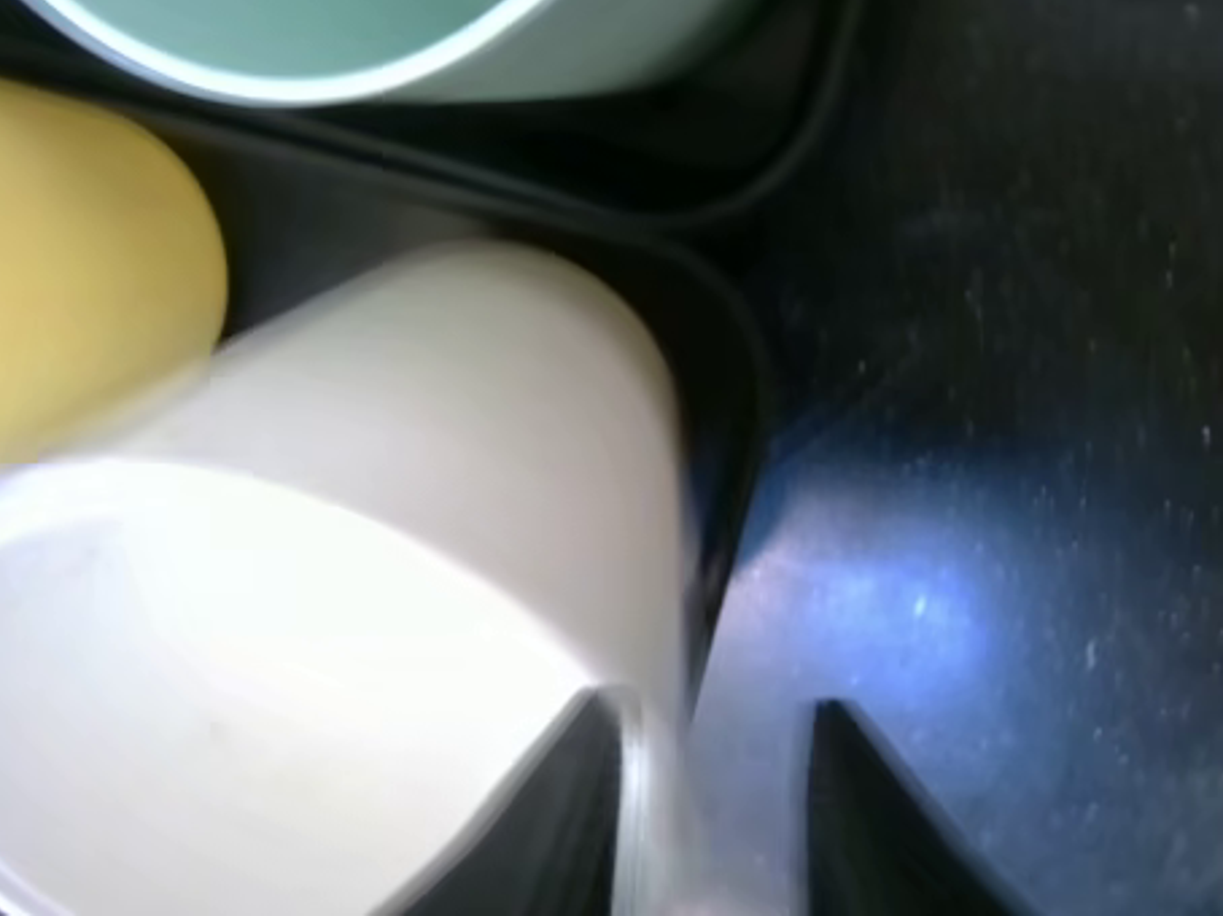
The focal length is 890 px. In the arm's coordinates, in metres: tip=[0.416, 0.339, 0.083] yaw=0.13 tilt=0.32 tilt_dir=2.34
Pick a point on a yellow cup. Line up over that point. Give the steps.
Yellow cup: pixel (25, 270)
Where the gripper would land: (798, 522)
Error right in the picture ≈ -0.110 m
Error up in the picture ≈ 0.044 m
Picture right, in the arm's axes = (cos(yaw), sin(yaw)) = (cos(0.13), sin(0.13)) = (0.992, 0.130)
Picture up, in the arm's axes = (-sin(yaw), cos(yaw)) = (-0.130, 0.992)
Move = error right × picture right + error up × picture up = -0.110 × (0.992, 0.130) + 0.044 × (-0.130, 0.992) = (-0.115, 0.029) m
Goal = tip + move = (0.416, 0.339) + (-0.115, 0.029) = (0.301, 0.368) m
Distance to move = √((-0.115)² + 0.029²) = 0.119 m
Lined up before the move (within 0.02 m)? 0.119 ≥ 0.02, so no
